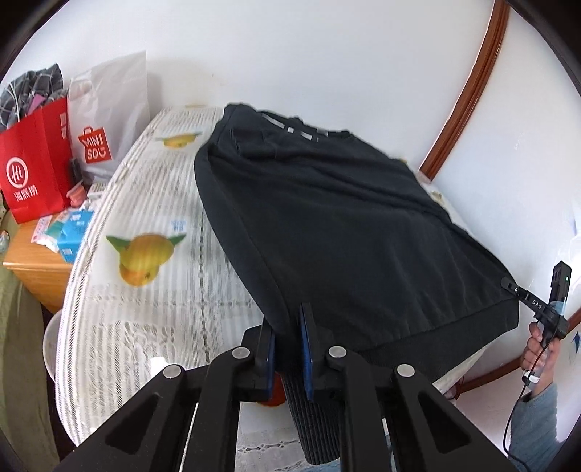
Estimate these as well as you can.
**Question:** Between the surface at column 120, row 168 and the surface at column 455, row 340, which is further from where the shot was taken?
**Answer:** The surface at column 120, row 168 is deeper.

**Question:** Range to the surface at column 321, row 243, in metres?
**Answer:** 0.239 m or so.

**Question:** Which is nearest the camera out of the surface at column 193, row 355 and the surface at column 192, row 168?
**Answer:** Should be the surface at column 193, row 355.

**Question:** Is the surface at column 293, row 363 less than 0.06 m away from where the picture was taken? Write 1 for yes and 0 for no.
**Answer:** 0

